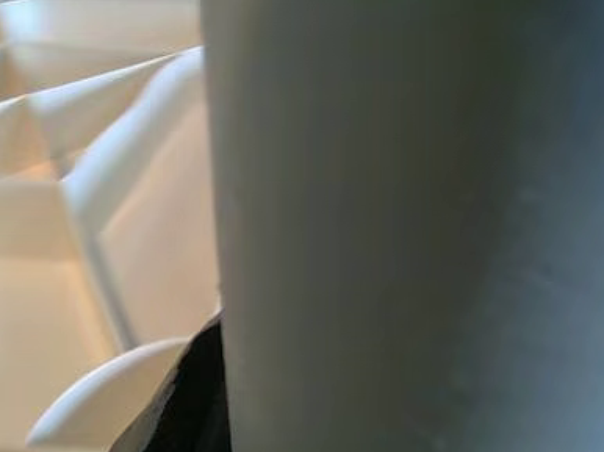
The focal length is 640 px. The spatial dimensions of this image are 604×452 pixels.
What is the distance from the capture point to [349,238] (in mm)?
52

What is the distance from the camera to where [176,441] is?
6.3cm

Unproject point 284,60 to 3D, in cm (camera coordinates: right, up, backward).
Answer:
(-0.1, 1.3, -5.0)

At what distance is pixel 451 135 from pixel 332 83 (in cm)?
1.0

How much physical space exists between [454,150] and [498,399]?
0.073 feet

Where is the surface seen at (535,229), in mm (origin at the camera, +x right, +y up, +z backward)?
(18, 0, -47)

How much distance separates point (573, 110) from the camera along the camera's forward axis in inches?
1.73

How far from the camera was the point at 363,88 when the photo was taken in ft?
0.156

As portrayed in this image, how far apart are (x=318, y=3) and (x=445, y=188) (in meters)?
0.017

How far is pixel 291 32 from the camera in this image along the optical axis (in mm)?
49

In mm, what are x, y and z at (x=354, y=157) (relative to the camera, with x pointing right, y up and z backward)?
(4, 5, -50)

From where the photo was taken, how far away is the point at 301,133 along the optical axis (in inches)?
2.03

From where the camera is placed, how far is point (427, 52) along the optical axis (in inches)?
1.76

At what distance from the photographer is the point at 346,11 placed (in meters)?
0.046

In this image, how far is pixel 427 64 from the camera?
4.5 centimetres
